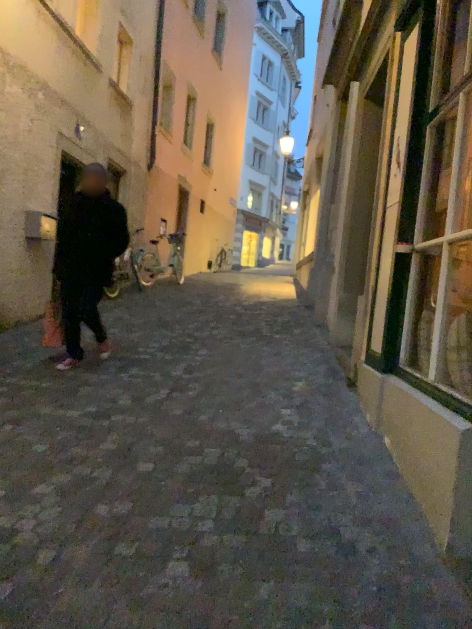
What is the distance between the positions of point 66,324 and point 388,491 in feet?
9.36

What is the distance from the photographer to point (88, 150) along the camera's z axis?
4.23m

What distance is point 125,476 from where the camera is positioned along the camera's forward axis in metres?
2.64

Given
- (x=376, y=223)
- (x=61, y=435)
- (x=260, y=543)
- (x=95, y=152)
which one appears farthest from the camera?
(x=95, y=152)

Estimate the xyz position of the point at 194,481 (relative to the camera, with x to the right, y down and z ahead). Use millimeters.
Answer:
(-203, 865, 2613)

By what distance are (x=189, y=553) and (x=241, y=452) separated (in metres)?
0.95

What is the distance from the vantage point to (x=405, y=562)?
6.75 feet

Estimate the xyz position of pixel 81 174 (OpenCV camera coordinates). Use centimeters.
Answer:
(-122, -106, 417)

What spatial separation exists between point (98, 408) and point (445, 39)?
10.3 ft

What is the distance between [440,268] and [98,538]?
2.11 meters

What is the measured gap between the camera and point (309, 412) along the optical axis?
3645mm

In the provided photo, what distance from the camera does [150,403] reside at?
369 cm

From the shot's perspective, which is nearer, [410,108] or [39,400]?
[410,108]

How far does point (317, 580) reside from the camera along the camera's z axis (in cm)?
191

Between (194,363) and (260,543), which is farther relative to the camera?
(194,363)

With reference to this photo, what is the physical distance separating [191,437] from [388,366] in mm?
1271

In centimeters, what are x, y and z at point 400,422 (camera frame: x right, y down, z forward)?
(87, 60, 276)

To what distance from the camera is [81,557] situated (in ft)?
6.53

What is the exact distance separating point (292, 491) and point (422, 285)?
4.69 ft

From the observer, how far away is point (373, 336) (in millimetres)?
3410

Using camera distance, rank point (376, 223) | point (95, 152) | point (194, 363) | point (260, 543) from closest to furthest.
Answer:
point (260, 543), point (376, 223), point (95, 152), point (194, 363)

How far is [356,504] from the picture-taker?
247 centimetres

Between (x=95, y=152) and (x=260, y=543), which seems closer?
(x=260, y=543)
